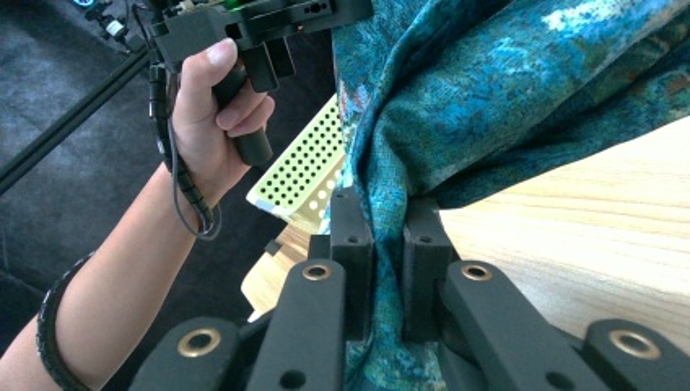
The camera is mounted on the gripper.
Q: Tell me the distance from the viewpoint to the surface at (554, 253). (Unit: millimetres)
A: That's 237mm.
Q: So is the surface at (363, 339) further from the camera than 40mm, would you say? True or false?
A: true
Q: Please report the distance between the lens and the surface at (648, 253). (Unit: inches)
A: The camera is 7.8in from the surface at (648, 253).
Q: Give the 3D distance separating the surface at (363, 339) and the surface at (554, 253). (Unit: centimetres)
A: Around 20.6cm.
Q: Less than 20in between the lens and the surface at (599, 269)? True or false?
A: true
